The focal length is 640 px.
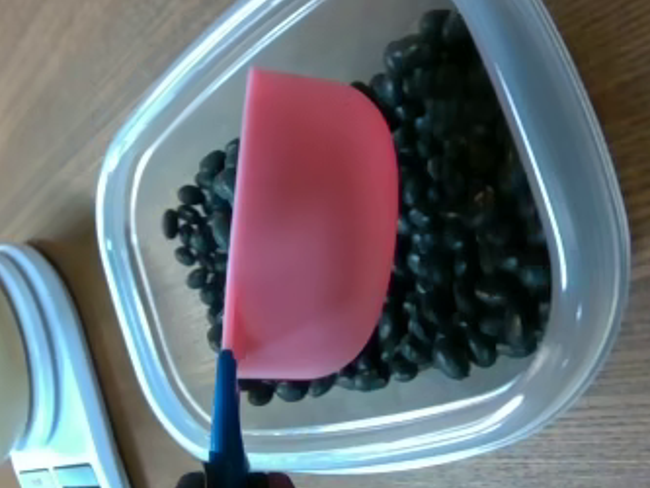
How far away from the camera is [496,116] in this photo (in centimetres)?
15.0

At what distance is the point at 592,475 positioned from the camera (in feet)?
0.639

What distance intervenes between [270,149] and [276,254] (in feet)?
0.071

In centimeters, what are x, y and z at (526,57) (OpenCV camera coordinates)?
(3.4, -3.2, 11.8)

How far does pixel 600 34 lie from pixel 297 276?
0.111m

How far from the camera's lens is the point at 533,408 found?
0.413ft

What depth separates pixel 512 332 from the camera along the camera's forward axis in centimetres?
15.0

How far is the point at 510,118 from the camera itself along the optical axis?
118mm

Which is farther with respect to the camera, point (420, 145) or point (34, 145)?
point (34, 145)

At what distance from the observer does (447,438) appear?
14.4 cm

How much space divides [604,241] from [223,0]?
20.6 cm

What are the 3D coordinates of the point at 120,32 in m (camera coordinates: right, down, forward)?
(-0.107, -0.110, 0.323)

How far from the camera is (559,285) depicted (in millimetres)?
116

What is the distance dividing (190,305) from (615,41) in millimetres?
153

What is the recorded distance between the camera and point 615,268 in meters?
0.118

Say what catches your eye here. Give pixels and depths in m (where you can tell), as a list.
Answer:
- tiny glossy black beans (461, 198): 0.157 m
- pink plastic scoop (305, 244): 0.128 m
- clear plastic tub (592, 262)

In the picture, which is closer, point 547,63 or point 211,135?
point 547,63

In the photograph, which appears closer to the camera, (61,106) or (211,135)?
(211,135)
